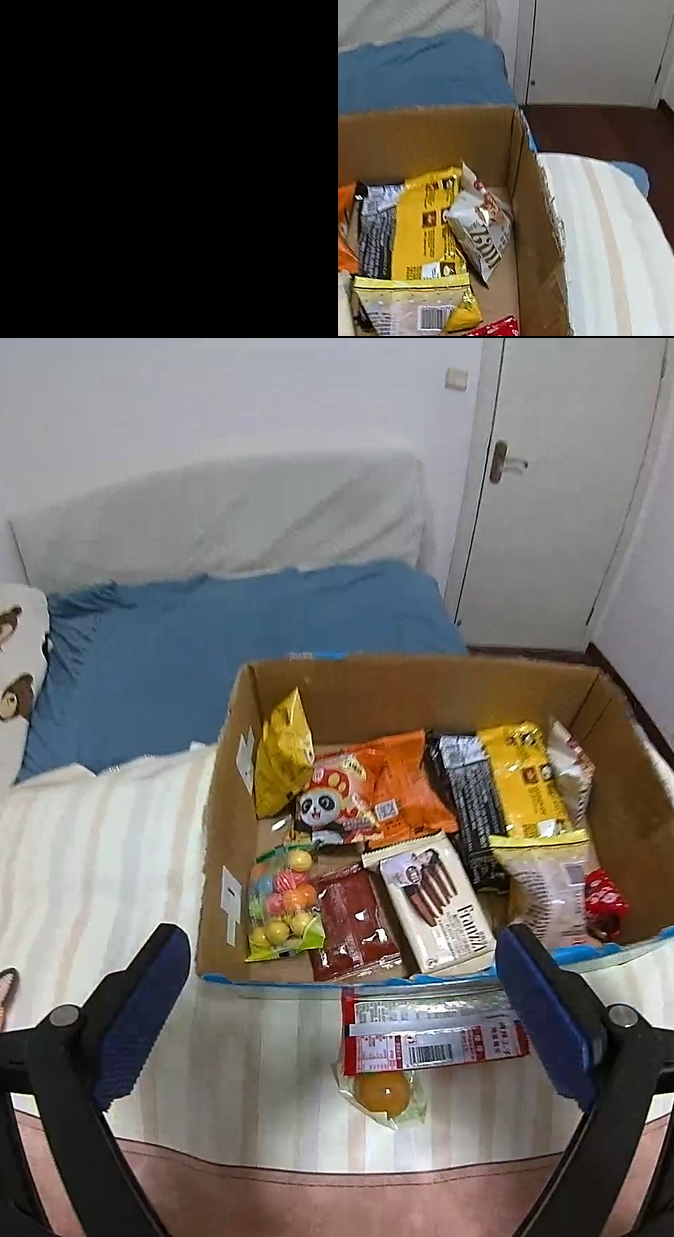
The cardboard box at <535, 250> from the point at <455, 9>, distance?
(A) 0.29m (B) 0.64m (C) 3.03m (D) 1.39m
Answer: D
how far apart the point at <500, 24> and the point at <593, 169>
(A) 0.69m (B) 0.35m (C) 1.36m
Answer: C
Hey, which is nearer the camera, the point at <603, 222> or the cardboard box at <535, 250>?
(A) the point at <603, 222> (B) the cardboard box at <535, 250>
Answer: B
